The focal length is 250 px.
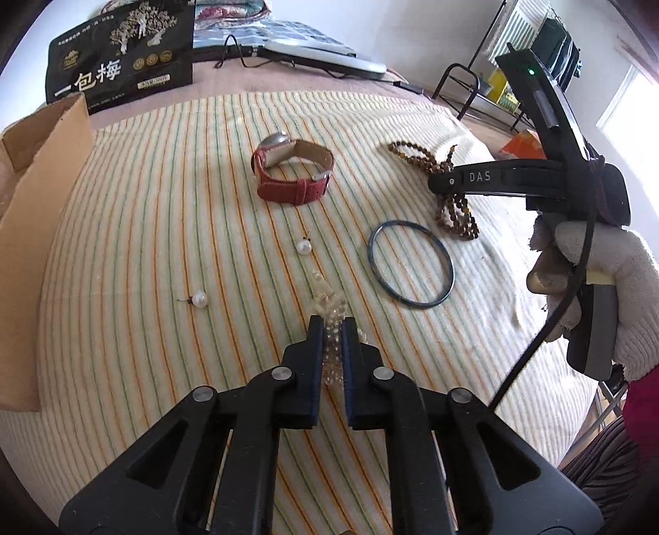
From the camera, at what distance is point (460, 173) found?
0.479 feet

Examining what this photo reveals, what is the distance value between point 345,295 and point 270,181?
85 millimetres

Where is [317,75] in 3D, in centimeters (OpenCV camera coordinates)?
(-2.1, -30.4, 33.9)

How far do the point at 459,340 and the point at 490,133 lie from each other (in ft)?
7.136

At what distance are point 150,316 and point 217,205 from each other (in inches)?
3.24

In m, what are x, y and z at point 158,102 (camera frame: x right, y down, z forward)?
(-0.211, -0.193, 0.214)

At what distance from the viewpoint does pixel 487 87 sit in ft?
4.347

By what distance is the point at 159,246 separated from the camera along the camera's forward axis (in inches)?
4.97

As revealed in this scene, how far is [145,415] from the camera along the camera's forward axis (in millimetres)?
79

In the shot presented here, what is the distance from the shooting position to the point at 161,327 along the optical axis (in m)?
0.105

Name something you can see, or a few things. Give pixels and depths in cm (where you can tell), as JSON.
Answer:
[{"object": "red-strapped watch", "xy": [295, 173], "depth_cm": 18.5}, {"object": "open cardboard box", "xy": [37, 230]}, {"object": "pale pearl bracelet", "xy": [329, 304]}, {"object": "black snack bag", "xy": [123, 54]}, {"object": "blue bangle", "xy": [412, 263]}, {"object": "striped cloth", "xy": [164, 214], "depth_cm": 13.8}]

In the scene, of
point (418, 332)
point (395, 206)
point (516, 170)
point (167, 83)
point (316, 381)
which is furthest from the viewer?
point (167, 83)

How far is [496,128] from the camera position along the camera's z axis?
5.798 ft

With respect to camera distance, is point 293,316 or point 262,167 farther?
point 262,167

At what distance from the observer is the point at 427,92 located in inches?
64.43

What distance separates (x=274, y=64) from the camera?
0.339m

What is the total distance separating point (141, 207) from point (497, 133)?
2437 mm

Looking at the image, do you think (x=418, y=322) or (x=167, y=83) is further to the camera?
(x=167, y=83)
